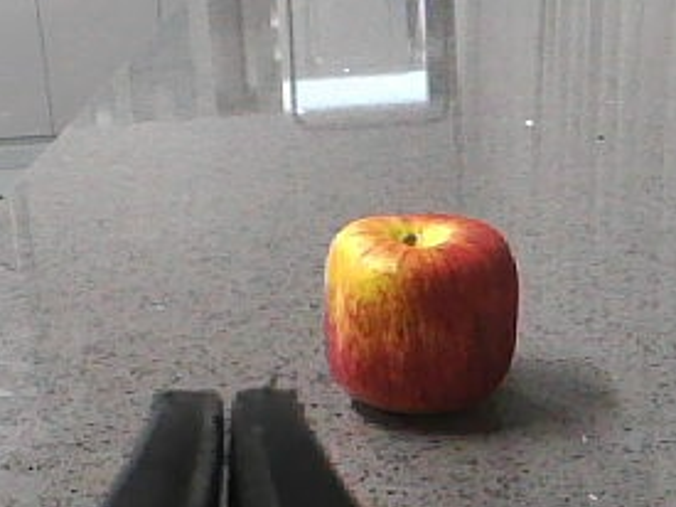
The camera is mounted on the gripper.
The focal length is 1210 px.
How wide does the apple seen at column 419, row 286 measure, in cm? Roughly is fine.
I'd say 6 cm.
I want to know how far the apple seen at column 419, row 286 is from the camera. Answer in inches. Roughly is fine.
16 in, roughly.
